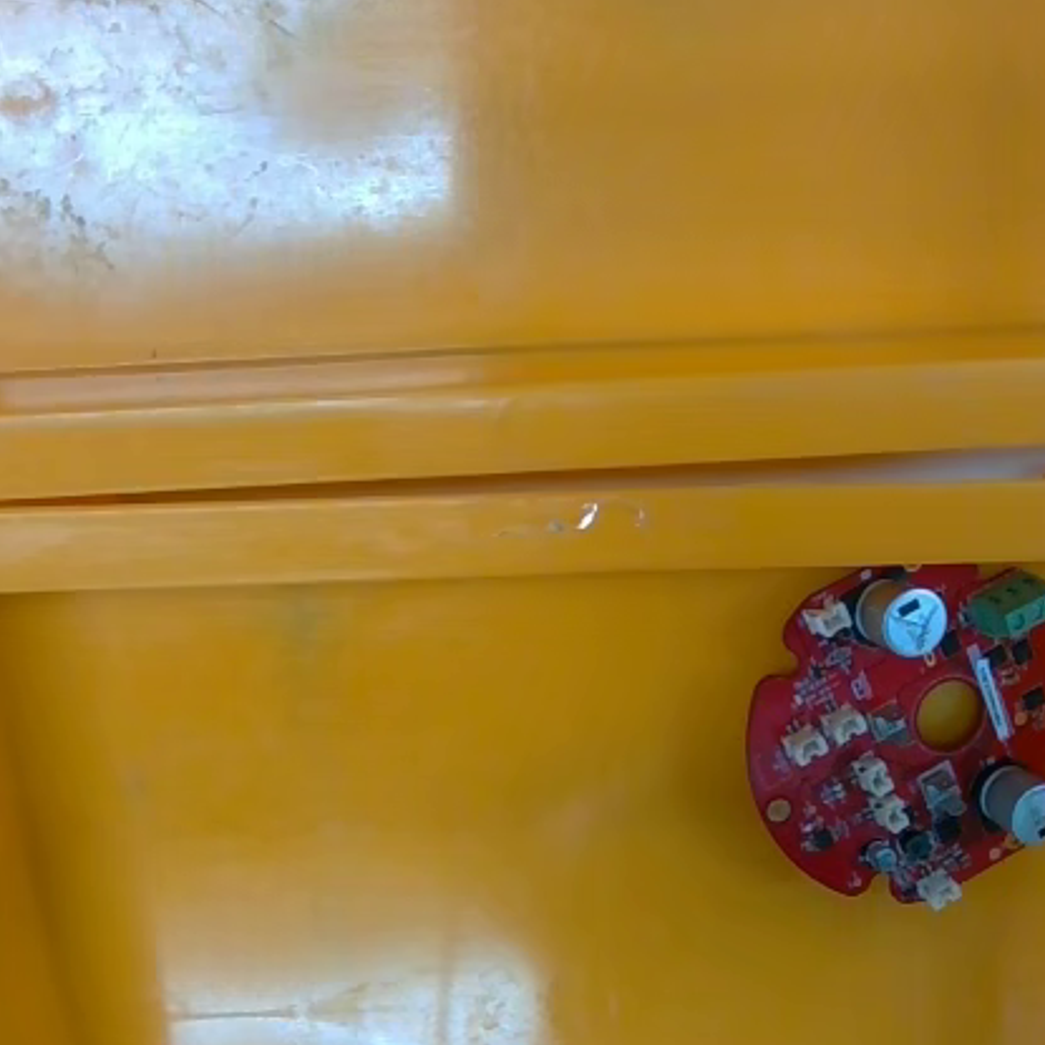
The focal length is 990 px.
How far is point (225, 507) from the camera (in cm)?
17.1
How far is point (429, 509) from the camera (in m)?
0.173
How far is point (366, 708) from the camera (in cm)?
25.0
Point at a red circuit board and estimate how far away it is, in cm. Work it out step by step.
Position in the image: (824, 819)
Opposite edges: (823, 882), (993, 573)
Span in pixels = √((993 − 823)² + (882 − 573)²) = 353 px
Actual span ≈ 8.8 cm
Depth = focal length × actual span / span in pixels = 990 × 8.8 / 353 = 24.7 cm
